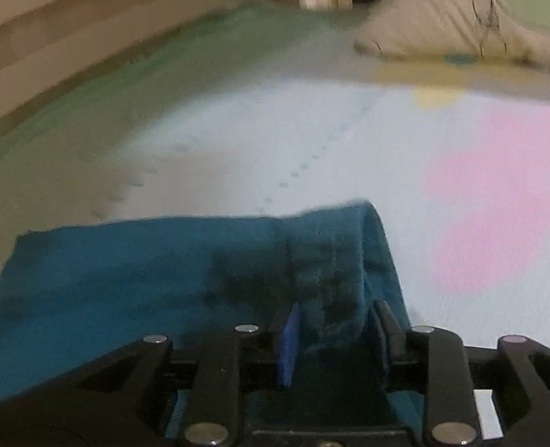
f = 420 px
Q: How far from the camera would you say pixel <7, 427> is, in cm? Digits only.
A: 5.5
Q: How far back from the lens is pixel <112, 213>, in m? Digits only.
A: 0.364
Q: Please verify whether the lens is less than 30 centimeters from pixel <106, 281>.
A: yes
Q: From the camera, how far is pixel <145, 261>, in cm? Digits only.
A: 20.4
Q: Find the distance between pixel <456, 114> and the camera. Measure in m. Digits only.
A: 0.400
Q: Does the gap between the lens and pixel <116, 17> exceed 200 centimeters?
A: no
